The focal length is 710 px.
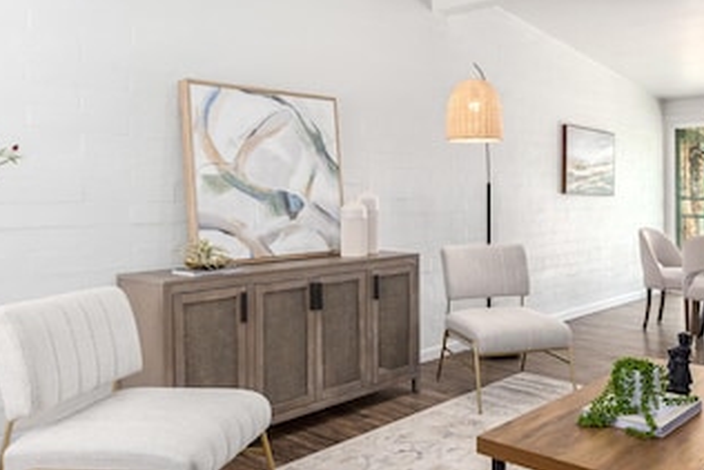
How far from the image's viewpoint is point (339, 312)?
12.5ft

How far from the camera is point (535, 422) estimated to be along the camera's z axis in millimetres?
2258

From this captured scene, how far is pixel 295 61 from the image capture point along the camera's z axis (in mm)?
4141

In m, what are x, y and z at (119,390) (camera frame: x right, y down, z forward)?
(-0.88, 0.60, 3.00)

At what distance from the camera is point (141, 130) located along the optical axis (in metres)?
3.58

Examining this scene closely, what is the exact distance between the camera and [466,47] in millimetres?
5137

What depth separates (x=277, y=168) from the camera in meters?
3.93

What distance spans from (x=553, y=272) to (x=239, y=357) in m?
3.50

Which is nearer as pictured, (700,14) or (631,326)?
(700,14)

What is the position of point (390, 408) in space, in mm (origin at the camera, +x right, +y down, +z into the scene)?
(231, 940, 3911)

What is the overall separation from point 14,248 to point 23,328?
0.92 meters

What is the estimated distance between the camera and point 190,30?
3.74 meters

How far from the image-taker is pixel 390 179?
4635mm

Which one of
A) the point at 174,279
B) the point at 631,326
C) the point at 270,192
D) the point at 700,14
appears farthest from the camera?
the point at 631,326

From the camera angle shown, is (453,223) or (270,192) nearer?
(270,192)

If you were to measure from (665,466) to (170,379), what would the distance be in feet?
6.87

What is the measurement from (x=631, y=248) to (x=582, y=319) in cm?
142

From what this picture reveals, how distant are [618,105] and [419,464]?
5.00 metres

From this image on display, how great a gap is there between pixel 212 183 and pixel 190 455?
1.76 m

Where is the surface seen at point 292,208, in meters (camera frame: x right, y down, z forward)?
(-0.30, -0.15, 3.97)

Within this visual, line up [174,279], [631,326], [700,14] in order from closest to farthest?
[174,279] < [700,14] < [631,326]

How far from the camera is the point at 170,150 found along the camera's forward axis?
3.67m

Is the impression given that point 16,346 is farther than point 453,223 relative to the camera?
No
